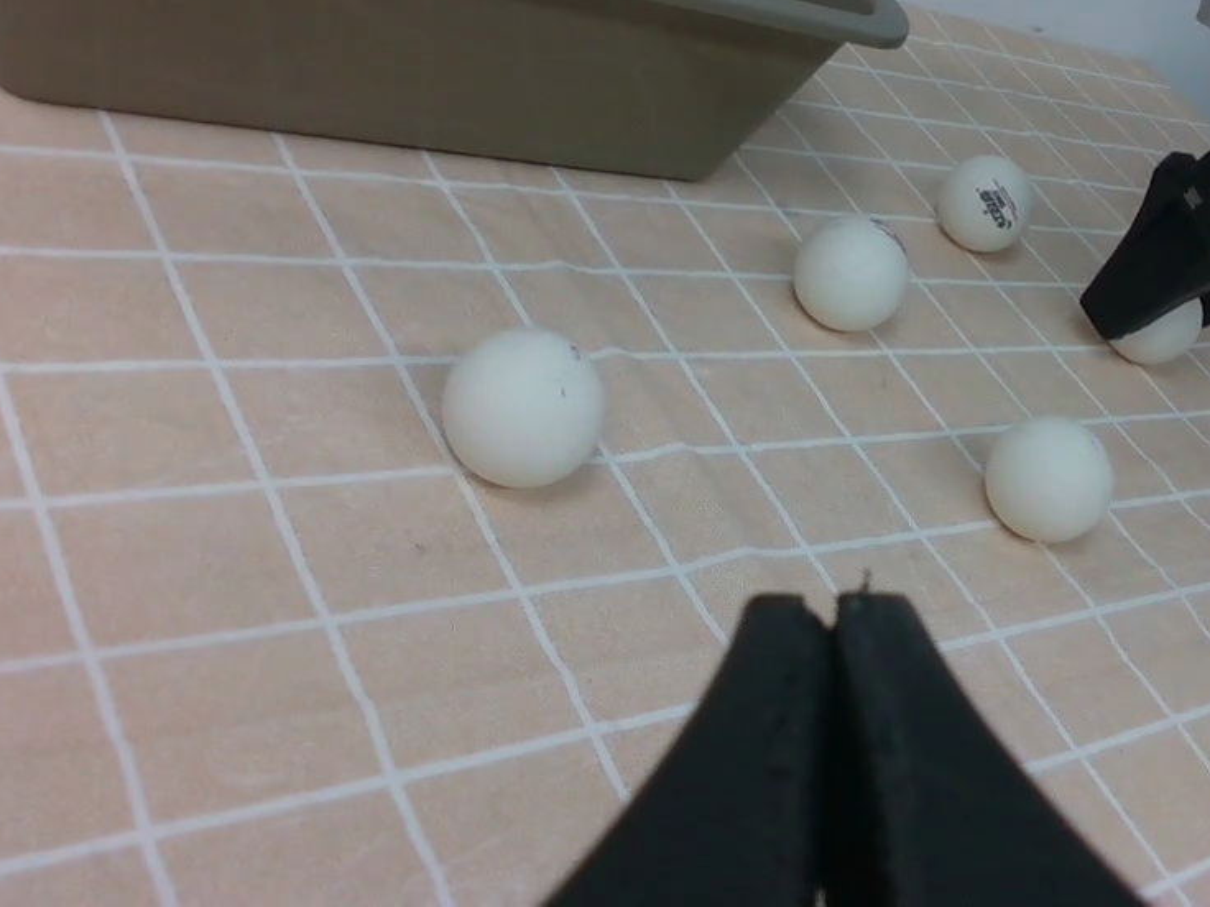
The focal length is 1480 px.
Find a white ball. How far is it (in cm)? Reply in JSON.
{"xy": [521, 403], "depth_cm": 34.5}
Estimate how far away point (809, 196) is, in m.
0.58
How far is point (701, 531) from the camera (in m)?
0.39
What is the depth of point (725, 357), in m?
0.46
